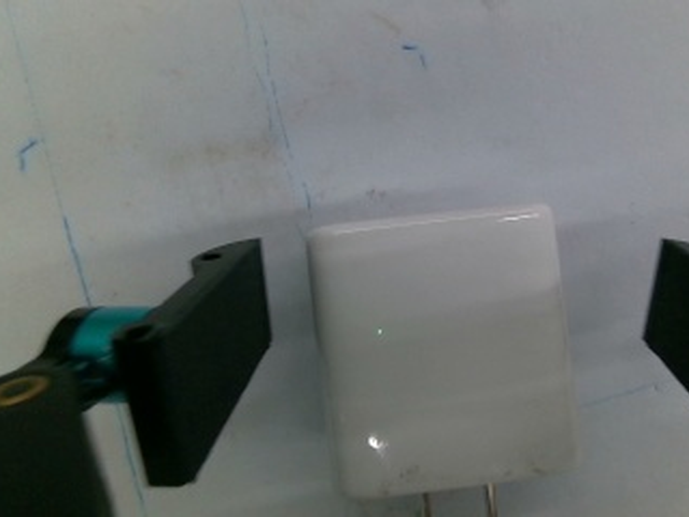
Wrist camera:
Width of the little white charger block greater than 8 centimetres? (yes/no) -> no
